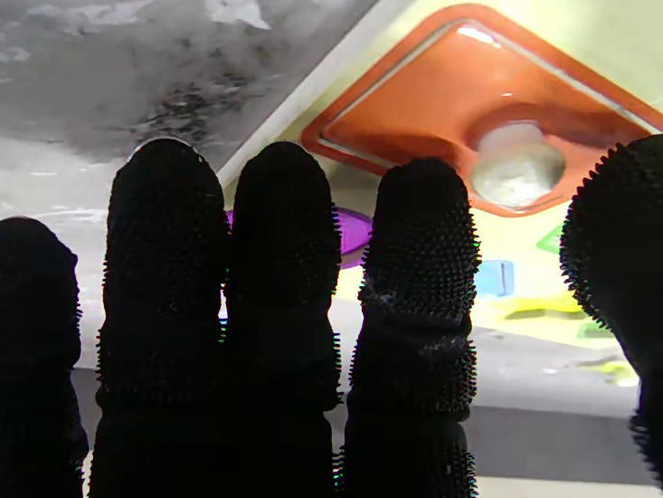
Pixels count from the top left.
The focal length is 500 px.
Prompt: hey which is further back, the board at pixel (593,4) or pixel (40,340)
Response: pixel (40,340)

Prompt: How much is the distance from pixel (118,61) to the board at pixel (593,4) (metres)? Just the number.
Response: 0.065

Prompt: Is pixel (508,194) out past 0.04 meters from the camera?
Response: Yes.

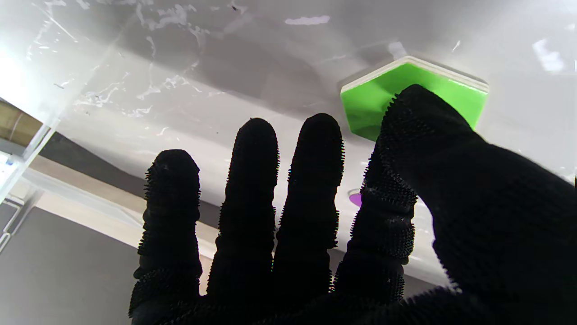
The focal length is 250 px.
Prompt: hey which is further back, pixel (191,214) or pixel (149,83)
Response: pixel (149,83)

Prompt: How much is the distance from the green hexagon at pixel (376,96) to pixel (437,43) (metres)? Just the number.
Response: 0.027

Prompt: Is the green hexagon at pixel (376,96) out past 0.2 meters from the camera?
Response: No.

